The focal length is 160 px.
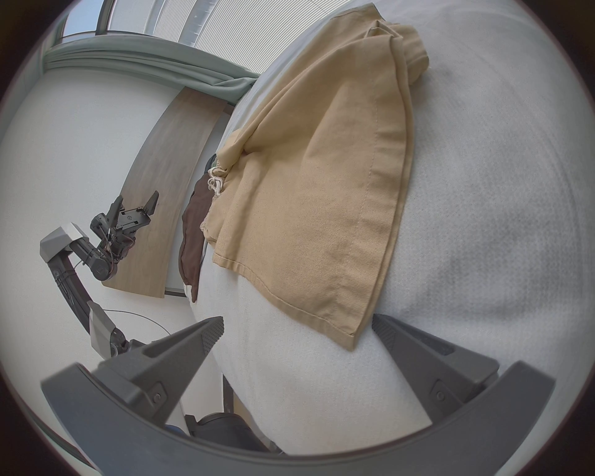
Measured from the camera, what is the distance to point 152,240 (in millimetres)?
700

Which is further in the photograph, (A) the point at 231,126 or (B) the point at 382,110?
(A) the point at 231,126

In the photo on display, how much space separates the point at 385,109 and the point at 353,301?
0.115 metres

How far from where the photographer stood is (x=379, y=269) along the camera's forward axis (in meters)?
0.074

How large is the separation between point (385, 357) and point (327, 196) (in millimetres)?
97

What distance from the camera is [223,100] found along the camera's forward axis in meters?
0.985

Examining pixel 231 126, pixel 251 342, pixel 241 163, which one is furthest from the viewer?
pixel 231 126

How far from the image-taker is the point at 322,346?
0.289ft

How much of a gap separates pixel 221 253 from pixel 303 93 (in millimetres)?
208

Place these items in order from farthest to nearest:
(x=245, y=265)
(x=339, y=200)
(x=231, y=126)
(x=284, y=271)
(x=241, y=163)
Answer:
(x=231, y=126) → (x=241, y=163) → (x=245, y=265) → (x=284, y=271) → (x=339, y=200)

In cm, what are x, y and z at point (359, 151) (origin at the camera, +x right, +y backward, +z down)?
(3.9, -9.0, -5.5)

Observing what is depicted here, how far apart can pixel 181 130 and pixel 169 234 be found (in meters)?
0.713

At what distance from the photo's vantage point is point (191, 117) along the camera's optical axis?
0.849 meters

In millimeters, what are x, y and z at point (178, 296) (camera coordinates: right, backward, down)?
(-700, -785, 339)

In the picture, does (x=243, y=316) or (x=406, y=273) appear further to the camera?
(x=243, y=316)

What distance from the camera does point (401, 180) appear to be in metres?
0.072

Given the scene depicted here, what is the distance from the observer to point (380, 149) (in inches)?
3.16

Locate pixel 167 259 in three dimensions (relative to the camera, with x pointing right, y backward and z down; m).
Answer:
(-0.720, -0.744, 0.115)

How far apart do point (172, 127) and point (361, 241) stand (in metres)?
1.333

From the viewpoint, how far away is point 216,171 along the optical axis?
355 millimetres

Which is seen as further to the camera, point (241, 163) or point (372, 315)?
point (241, 163)

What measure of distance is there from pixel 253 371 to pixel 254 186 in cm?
22.6

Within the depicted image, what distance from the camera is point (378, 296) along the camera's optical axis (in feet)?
0.236
